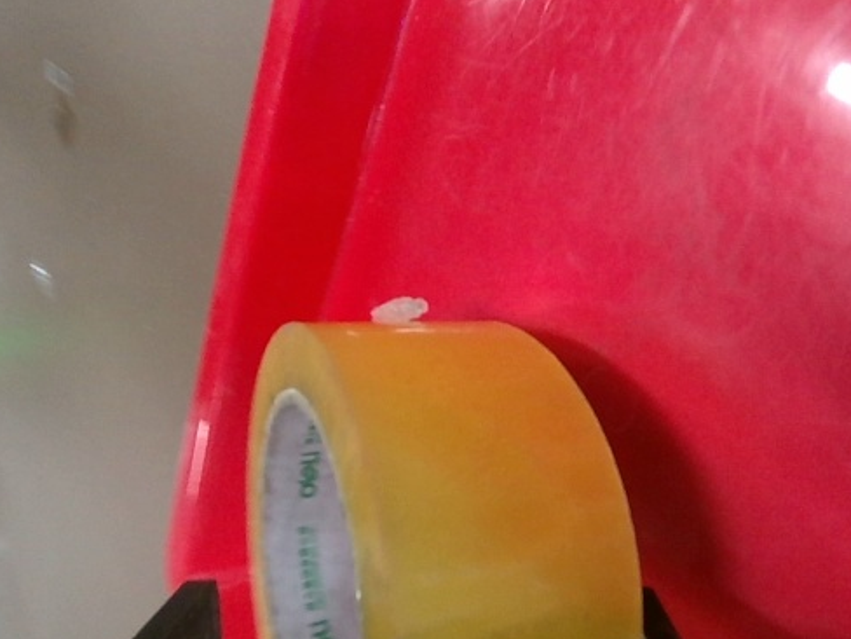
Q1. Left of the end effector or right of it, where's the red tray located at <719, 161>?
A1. My answer: right.

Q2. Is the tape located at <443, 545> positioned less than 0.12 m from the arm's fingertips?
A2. Yes

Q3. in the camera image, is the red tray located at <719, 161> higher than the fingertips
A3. Yes.

